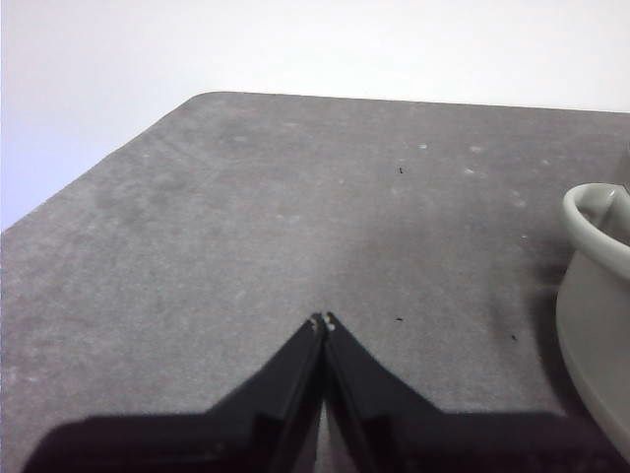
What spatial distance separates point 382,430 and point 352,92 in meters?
0.726

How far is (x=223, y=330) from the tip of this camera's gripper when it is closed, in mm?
174

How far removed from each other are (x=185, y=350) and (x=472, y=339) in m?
0.180

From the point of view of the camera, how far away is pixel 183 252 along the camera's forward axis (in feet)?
1.193

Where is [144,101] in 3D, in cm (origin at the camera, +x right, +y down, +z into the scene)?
(-30.6, -23.2, 77.2)

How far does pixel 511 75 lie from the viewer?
27.59 inches

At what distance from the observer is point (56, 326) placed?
0.292 m

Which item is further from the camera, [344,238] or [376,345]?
[344,238]

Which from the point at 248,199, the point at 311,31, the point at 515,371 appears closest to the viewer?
the point at 515,371

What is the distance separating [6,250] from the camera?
0.362 m

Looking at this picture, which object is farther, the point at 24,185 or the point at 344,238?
the point at 24,185

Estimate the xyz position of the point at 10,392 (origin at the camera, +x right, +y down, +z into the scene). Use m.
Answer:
(-0.174, 0.087, 0.249)

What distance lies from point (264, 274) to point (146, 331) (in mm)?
92

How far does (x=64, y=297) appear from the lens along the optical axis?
316mm

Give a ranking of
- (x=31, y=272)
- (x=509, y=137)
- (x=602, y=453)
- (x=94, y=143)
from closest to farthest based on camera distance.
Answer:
(x=602, y=453) → (x=31, y=272) → (x=509, y=137) → (x=94, y=143)

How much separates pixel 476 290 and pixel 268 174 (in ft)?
0.854

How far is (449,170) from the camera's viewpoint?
503mm

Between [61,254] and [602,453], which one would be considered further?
[61,254]

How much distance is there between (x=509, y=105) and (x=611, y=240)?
62.1cm

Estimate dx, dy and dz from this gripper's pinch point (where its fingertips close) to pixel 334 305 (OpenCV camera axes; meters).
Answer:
(0.008, 0.021, 0.179)

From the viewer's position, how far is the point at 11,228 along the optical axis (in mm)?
392

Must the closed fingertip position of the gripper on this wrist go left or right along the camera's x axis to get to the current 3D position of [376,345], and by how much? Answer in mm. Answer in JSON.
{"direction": "right", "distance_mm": 34}

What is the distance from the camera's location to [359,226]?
1.318 feet

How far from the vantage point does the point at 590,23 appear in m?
0.651

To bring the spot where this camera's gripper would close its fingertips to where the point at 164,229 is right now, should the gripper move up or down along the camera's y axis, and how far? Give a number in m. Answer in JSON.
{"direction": "up", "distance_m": 0.034}

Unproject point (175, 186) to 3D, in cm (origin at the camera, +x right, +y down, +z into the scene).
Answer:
(-15.1, -5.2, 46.2)

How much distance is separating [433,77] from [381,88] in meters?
0.083
